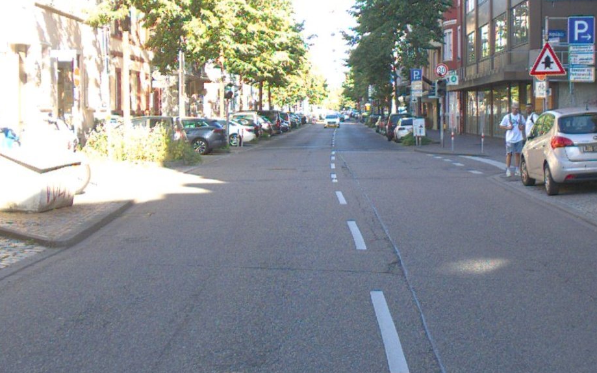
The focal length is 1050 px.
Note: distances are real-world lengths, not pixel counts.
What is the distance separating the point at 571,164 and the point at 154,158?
51.6ft

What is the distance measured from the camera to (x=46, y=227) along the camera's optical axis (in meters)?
13.9

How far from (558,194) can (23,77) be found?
2460 cm

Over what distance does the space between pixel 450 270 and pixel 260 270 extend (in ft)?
6.28

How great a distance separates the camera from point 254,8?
59.0 m

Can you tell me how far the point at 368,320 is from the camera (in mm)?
7890

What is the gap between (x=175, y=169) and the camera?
96.2 ft

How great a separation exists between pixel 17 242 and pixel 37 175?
115 inches

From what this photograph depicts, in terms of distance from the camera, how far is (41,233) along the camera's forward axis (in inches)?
512

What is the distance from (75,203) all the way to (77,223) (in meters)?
2.52

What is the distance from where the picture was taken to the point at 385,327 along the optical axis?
7623mm

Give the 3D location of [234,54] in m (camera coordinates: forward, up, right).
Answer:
(61.22, 7.36, -3.71)

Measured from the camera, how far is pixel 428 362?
262 inches

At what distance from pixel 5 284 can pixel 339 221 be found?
6.13 m

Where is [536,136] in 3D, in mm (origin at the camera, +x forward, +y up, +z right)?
(22334, 1015, 5127)

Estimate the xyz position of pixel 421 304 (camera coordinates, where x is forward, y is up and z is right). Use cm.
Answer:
(862, -91, 100)

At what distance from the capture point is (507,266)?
10.8 metres

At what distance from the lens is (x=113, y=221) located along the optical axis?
1564cm
